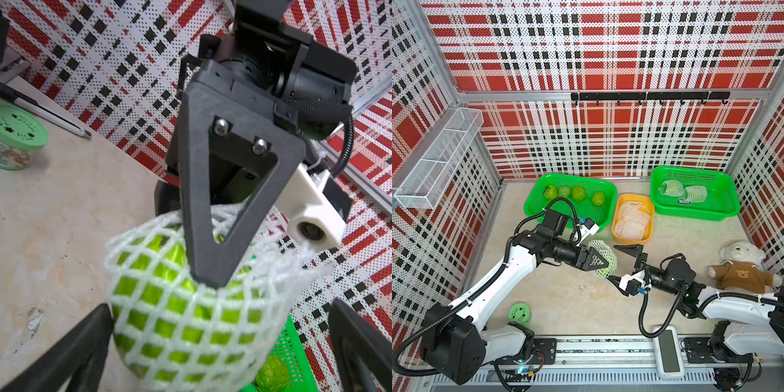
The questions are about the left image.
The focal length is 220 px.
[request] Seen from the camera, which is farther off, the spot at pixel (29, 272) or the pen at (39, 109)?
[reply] the pen at (39, 109)
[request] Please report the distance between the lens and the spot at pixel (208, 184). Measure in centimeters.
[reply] 9.1 cm
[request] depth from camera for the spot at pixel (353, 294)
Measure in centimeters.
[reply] 54.1 cm
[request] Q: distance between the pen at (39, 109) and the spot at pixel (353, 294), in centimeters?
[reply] 80.4 cm
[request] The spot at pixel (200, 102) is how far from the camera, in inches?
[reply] 3.8 in
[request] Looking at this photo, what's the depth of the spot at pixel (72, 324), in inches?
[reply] 10.6 in
